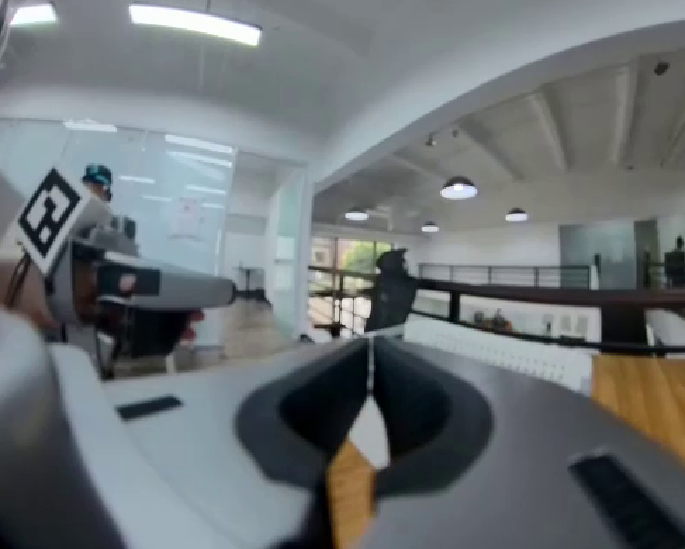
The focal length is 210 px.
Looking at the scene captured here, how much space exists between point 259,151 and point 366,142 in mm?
1427

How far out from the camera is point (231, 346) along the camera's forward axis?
95.20 inches

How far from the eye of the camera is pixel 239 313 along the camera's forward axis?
395.2 cm

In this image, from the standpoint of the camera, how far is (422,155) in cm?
408.1

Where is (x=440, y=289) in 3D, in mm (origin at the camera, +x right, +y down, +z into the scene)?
(586, 103, 1193)

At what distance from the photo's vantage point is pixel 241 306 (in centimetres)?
450.6

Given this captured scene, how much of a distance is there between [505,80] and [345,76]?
237.8 cm

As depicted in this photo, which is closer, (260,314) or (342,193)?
(260,314)

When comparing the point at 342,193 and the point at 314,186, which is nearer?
the point at 314,186

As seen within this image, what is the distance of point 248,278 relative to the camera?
16.814 feet

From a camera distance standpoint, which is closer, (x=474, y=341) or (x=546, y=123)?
(x=474, y=341)

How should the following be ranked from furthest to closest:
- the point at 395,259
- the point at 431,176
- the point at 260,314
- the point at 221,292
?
the point at 431,176, the point at 260,314, the point at 395,259, the point at 221,292

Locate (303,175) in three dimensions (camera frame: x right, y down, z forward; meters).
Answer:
(-0.562, -1.321, 2.643)

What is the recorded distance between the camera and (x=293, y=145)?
2.479 m

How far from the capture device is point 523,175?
13.230 ft

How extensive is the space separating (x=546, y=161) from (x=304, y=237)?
5.721 m

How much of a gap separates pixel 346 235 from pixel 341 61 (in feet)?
15.729

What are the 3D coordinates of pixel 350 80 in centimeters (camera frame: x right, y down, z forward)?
(3.5, -244.7, 200.9)

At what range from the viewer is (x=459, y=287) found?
1.087 meters

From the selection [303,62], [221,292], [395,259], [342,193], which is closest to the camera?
[221,292]

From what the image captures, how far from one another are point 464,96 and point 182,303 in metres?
1.542

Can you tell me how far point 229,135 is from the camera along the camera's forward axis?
6.904 ft

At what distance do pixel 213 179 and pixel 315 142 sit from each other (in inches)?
57.37
